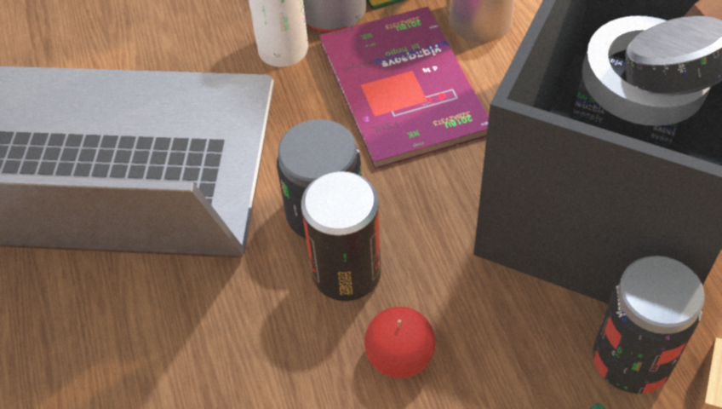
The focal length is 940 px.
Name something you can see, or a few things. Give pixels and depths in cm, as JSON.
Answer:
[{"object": "laptop", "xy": [134, 144], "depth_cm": 98.9}, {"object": "book", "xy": [403, 87], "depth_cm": 101.8}]

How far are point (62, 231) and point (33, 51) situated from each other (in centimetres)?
32.6

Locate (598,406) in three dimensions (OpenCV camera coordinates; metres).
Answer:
(0.198, 0.169, 0.786)

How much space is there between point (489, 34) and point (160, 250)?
0.440 metres

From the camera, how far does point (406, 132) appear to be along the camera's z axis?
98.2 cm

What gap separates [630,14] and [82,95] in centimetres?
59.2

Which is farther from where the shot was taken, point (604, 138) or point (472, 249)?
point (472, 249)

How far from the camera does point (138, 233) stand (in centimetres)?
84.9

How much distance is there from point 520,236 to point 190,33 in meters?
0.480

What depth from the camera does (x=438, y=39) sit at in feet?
3.469

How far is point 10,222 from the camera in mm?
838

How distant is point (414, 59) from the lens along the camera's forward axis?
1041mm

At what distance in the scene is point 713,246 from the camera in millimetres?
744

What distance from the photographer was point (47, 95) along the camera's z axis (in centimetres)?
103.4

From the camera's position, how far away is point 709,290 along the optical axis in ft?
2.875

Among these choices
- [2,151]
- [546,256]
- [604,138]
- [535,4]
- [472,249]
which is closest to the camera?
[604,138]

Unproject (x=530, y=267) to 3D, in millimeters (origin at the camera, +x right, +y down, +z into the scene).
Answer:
(159, 59, 881)

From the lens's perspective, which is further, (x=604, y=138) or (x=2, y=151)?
(x=2, y=151)
